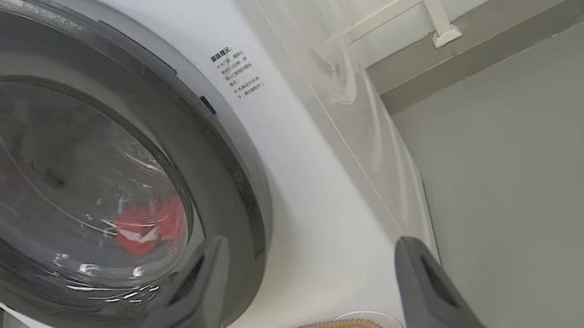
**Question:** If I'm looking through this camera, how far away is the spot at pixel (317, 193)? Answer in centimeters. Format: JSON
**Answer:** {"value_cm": 45.2}

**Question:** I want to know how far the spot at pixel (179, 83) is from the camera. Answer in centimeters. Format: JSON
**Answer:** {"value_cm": 36.0}

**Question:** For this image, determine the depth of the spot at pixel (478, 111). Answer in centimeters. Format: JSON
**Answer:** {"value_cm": 97.7}

